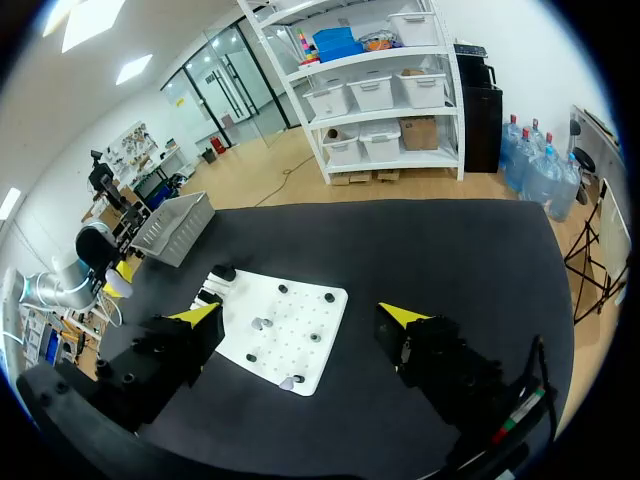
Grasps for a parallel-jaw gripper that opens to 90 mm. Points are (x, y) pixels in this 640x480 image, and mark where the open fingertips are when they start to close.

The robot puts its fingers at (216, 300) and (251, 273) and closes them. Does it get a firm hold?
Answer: No

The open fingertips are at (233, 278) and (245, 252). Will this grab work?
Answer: No

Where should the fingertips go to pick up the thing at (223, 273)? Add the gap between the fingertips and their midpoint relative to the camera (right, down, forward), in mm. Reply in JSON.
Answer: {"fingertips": [[215, 290], [239, 261]], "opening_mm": 75, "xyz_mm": [-156, 84, 390]}

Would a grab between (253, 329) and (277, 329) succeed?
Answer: Yes

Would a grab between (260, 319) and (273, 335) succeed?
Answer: Yes

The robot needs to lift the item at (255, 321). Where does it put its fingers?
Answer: [[264, 339], [266, 315]]

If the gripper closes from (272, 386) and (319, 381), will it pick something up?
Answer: Yes

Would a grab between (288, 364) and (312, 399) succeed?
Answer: Yes

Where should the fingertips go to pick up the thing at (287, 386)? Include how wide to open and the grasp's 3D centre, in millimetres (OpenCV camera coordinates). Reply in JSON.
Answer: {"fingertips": [[287, 375], [307, 392]], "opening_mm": 35, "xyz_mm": [-12, 186, 212]}

